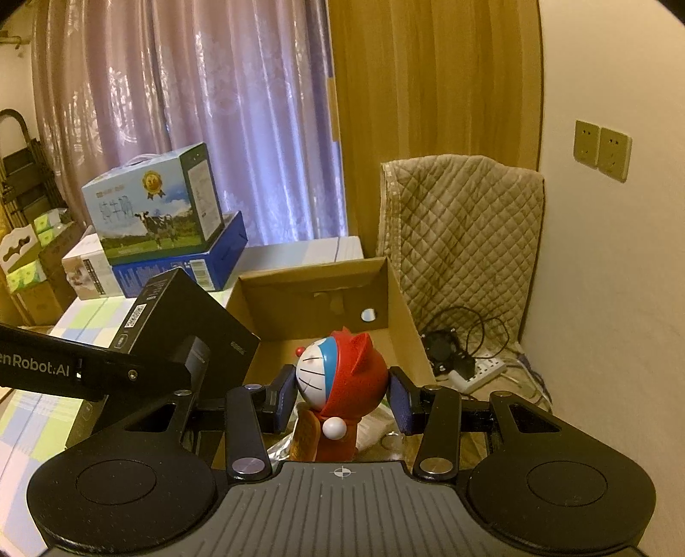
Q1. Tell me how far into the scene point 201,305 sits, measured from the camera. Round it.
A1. The camera is 18cm from point 201,305.

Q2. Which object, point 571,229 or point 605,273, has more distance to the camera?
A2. Point 571,229, I'd say.

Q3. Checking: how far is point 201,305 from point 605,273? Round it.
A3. They're about 69cm apart.

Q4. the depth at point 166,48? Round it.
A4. Roughly 102cm from the viewpoint.

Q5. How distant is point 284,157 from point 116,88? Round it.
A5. It comes to 106cm.

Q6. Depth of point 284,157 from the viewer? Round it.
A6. Around 142cm.

